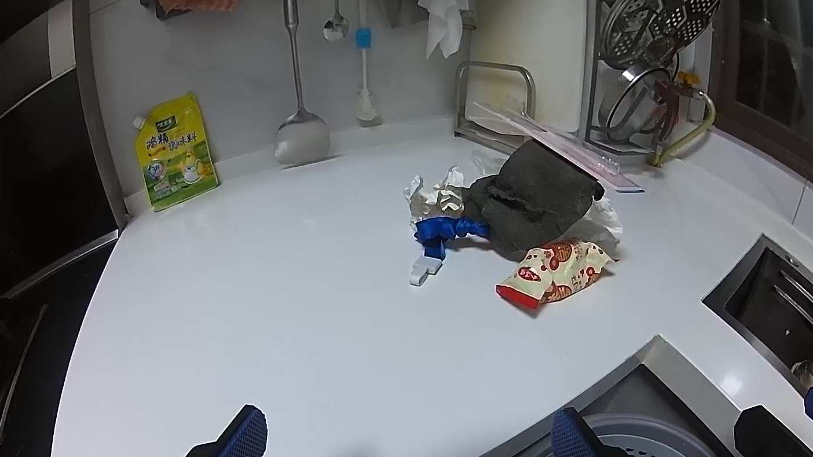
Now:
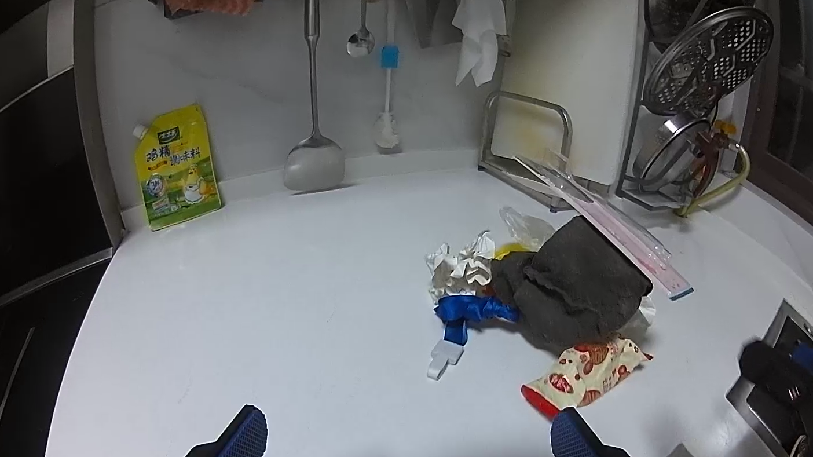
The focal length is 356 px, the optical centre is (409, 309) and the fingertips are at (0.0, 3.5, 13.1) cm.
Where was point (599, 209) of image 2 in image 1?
[552, 136]
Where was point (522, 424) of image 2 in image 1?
[498, 319]
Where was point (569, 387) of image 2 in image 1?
[536, 277]
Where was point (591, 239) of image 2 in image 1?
[543, 156]
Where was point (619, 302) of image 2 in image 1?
[574, 203]
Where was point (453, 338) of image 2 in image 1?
[432, 255]
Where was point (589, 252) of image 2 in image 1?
[543, 167]
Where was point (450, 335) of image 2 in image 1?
[430, 253]
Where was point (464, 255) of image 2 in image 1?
[437, 188]
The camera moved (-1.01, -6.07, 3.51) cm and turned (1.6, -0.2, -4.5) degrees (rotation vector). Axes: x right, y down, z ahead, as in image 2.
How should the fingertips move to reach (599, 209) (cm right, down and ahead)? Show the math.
Match in image 1: (552, 136)
Lens distortion: too large to triangulate
Depth by eye ≈ 25.5 cm
Right of the camera ≈ 15.7 cm
Down from the camera ≈ -8.2 cm
From the fingertips = (right, down, depth) - fingertips = (15.7, -8.2, 25.5) - (0.0, 3.5, 13.1) = (15.7, -11.7, 12.4) cm
If I closed now, would that point be between the fingertips? no
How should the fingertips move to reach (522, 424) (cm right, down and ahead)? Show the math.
Match in image 1: (498, 319)
Lens distortion: too large to triangulate
Depth by eye ≈ 22.4 cm
Right of the camera ≈ 7.6 cm
Down from the camera ≈ 7.9 cm
From the fingertips = (right, down, depth) - fingertips = (7.6, 7.9, 22.4) - (0.0, 3.5, 13.1) = (7.6, 4.4, 9.3) cm
If I closed now, would that point be between the fingertips? no
